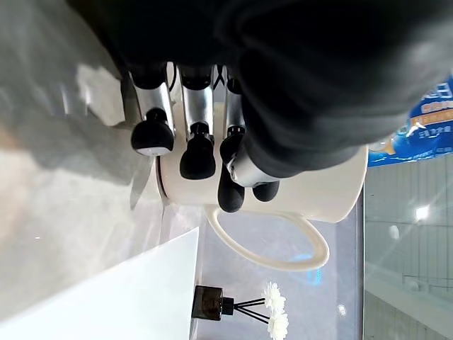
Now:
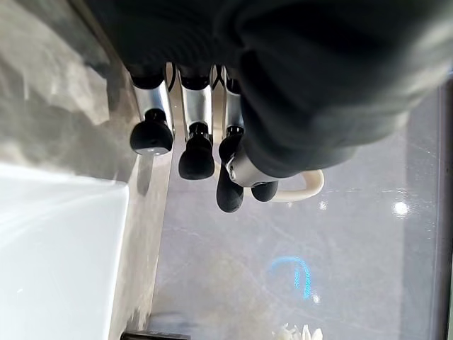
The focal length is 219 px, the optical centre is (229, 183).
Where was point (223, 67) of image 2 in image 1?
on the gripper
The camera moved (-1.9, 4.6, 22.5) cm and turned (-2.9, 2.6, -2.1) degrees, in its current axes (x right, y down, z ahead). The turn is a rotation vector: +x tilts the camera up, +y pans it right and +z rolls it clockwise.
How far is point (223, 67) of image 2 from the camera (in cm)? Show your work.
Same point in image 1: it moves with the camera, so can't triangulate
Depth by eye ~ 11.7 cm
